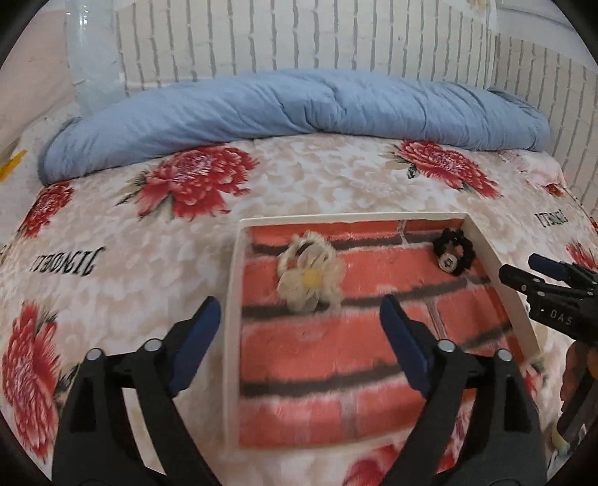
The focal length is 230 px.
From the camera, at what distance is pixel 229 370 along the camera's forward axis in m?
0.153

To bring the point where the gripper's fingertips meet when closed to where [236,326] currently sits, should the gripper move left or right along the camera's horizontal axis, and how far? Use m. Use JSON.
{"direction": "left", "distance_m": 0.057}

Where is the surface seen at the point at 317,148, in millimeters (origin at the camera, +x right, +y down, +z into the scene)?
(39, -190, 469)

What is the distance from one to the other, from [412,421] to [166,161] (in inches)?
24.37

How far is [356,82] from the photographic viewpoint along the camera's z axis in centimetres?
52.3

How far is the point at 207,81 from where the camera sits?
553 millimetres

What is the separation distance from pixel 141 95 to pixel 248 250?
674 millimetres

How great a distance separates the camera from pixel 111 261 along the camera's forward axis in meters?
0.252

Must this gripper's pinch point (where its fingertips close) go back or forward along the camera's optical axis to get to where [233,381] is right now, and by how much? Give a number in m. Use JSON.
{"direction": "forward", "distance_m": 0.024}

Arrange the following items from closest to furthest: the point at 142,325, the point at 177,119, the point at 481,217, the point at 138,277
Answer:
the point at 142,325 < the point at 138,277 < the point at 481,217 < the point at 177,119

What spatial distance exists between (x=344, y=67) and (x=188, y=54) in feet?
2.040

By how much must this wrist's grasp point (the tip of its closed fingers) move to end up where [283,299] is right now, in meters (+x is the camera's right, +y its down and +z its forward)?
(-0.015, 0.027, 0.096)

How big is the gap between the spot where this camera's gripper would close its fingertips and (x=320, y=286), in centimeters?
9.2

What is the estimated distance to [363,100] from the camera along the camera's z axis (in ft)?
1.593

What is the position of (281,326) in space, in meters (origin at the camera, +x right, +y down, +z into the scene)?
(-0.016, 0.083, 0.206)

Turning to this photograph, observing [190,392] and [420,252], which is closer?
[190,392]

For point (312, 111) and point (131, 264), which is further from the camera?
point (312, 111)

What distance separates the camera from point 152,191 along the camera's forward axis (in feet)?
1.224

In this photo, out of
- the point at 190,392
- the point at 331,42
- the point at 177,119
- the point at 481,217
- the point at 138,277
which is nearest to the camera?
the point at 190,392

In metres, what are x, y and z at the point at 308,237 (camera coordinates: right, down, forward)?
(0.010, -0.001, 0.250)

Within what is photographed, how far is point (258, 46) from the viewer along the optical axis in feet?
2.104

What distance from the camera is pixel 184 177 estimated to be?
1.283 ft

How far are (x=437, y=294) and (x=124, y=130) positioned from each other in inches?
28.36

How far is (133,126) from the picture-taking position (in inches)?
16.59

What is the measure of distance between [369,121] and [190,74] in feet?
2.364

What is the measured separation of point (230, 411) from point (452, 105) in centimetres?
84.0

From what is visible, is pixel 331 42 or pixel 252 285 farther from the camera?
pixel 331 42
